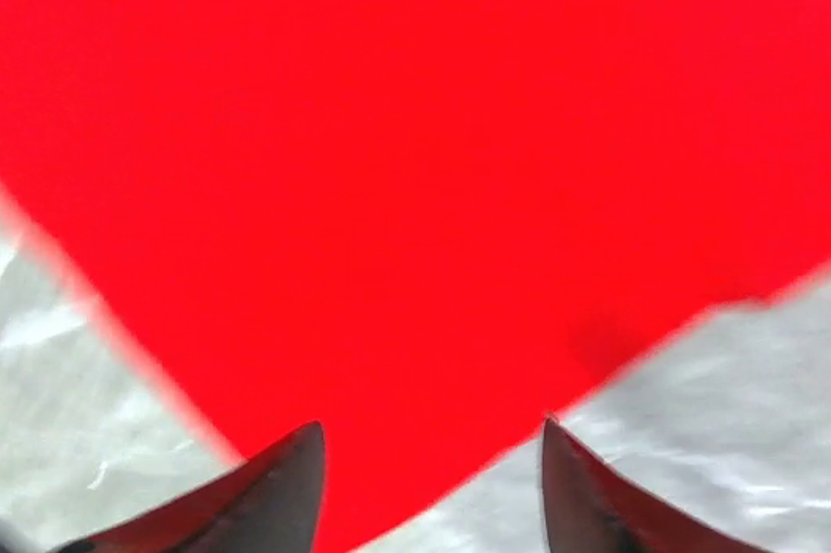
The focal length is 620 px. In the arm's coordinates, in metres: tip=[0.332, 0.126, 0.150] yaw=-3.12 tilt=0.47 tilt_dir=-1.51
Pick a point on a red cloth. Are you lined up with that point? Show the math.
Red cloth: at (396, 215)
Spot straight below the gripper: (449, 279)
Offset right in the picture ≈ -0.022 m
Offset up in the picture ≈ 0.028 m
Picture right, in the arm's axes = (cos(yaw), sin(yaw)) = (cos(-3.12), sin(-3.12)) = (-1.000, -0.022)
Picture up, in the arm's axes = (-sin(yaw), cos(yaw)) = (0.022, -1.000)
Move = offset right × picture right + offset up × picture up = -0.022 × (-1.000, -0.022) + 0.028 × (0.022, -1.000) = (0.023, -0.028) m
Goal = tip + move = (0.332, 0.126) + (0.023, -0.028) = (0.355, 0.098) m
Length of the move = √(0.023² + (-0.028)²) = 0.036 m
Lined up (within 0.02 m)? 0.036 ≥ 0.02, so no
